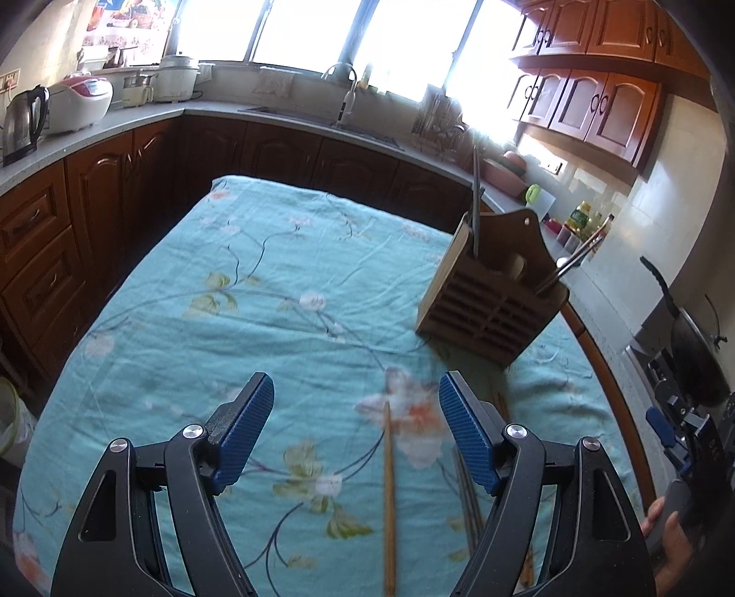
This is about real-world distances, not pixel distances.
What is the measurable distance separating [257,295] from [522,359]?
0.371 meters

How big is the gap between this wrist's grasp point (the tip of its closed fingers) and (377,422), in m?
0.123

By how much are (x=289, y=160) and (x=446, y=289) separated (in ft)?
3.642

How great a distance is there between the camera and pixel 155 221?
1098 millimetres

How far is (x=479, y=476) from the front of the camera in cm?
6.9

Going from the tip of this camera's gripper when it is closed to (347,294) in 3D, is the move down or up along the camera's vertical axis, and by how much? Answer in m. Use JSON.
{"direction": "up", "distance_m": 0.044}

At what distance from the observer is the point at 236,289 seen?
11.50 inches

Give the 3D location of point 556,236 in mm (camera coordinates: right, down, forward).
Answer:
(967, -312, 1076)

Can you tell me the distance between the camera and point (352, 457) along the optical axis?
0.651ft

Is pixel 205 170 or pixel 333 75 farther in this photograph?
pixel 333 75

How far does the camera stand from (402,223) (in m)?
0.565

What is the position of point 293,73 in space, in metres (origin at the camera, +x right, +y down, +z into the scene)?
(-0.354, -1.343, 1.244)

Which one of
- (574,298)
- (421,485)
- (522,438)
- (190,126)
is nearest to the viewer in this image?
(522,438)

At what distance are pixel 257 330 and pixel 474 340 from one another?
0.246 metres

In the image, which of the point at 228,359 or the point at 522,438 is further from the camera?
the point at 228,359

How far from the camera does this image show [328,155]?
3.679 feet

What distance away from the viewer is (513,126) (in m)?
1.509

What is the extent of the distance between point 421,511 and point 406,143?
1.691 m

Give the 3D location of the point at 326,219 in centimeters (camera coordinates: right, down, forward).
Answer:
(-4.7, -14.3, 48.0)

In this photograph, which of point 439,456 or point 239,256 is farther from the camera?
point 239,256

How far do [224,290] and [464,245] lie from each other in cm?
25.2

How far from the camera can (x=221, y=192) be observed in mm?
449

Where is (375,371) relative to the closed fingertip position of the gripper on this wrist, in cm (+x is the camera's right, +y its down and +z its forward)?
(2.1, 3.4, 14.1)

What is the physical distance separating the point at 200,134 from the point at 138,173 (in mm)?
361

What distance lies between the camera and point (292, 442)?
19.3 centimetres

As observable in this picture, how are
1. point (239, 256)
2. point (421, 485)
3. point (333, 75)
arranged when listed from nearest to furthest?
point (421, 485), point (239, 256), point (333, 75)

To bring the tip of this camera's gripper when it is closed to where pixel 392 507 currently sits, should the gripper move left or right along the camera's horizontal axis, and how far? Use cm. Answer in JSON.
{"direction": "right", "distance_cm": 2.9}
